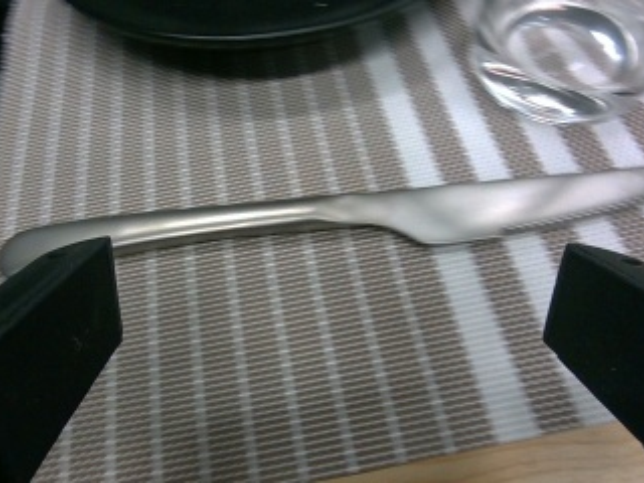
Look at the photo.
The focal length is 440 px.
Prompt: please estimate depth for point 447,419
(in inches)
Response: 4.6

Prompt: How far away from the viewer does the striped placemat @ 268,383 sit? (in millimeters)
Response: 122

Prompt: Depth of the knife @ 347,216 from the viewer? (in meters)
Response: 0.138

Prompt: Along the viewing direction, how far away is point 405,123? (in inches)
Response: 6.3

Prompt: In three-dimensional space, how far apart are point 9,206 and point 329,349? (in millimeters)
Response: 125

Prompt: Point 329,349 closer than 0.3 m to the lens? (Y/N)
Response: Y.

